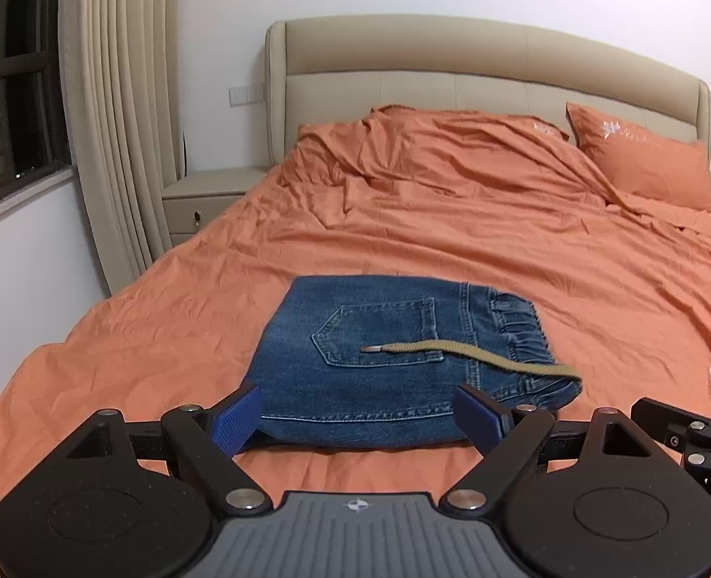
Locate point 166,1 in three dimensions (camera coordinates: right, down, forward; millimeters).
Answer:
(-827, -1275, 1129)

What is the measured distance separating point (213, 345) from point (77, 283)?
3.540ft

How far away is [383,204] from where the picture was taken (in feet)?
2.819

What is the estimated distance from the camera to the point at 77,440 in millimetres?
71

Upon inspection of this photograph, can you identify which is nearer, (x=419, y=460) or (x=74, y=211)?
(x=419, y=460)

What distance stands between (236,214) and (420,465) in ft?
2.457

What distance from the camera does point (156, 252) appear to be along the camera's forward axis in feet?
4.401

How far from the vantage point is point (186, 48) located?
136.3cm

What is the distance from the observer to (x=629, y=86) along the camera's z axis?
3.613ft

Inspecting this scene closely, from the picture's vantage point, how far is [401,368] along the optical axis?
35.3cm

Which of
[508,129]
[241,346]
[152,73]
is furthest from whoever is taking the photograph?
[152,73]

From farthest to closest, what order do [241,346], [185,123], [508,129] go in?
1. [185,123]
2. [508,129]
3. [241,346]

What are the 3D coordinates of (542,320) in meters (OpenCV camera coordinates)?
(0.272, 0.044, 0.497)

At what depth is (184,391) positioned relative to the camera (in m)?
0.361

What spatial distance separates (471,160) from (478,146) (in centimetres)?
7.0

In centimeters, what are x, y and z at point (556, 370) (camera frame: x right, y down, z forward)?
(20.5, 8.2, 33.8)

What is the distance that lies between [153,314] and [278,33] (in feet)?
4.276

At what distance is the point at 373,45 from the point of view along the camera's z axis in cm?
122.9

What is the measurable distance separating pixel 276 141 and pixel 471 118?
769mm

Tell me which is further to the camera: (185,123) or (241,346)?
(185,123)

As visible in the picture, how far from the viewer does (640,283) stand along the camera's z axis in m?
0.578

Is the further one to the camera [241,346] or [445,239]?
[445,239]

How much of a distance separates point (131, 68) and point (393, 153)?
1032mm
